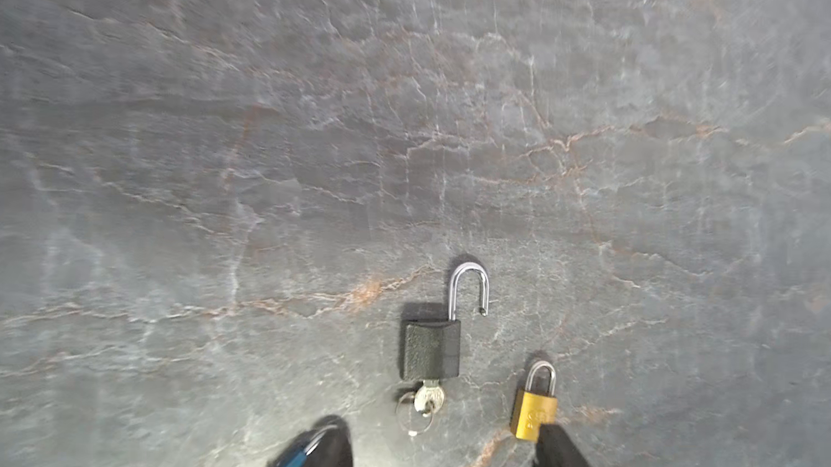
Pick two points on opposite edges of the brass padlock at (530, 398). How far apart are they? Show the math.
Real span ≈ 2.5 cm
Endpoints: (516, 396), (557, 404)
Apparent span = √((557 - 516)² + (404 - 396)²) = 42 px
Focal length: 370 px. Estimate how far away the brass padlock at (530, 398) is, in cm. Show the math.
Distance from the camera = focal length × real span / apparent span = 370 × 2.5 / 42 = 22.0 cm
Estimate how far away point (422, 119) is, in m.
0.210
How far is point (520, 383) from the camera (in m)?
0.226
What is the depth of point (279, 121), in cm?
18.6
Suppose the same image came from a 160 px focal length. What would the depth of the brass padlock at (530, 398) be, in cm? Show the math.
Distance from the camera = focal length × real span / apparent span = 160 × 2.5 / 42 = 9.5 cm
